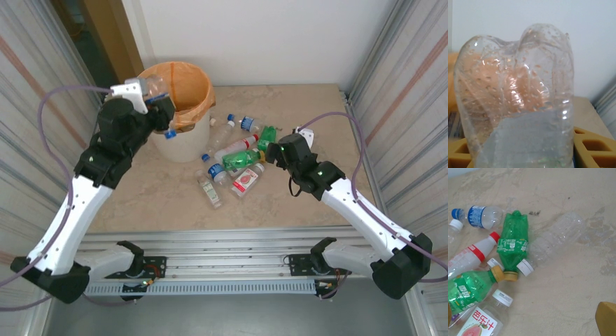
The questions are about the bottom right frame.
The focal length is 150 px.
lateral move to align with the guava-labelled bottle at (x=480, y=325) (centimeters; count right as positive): -7.5
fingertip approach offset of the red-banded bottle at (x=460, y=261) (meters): 0.203
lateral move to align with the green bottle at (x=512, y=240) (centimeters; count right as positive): -2.4
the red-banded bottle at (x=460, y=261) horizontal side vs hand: left
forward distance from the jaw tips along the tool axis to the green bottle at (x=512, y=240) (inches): 9.2
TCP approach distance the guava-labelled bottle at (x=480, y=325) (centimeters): 10.2
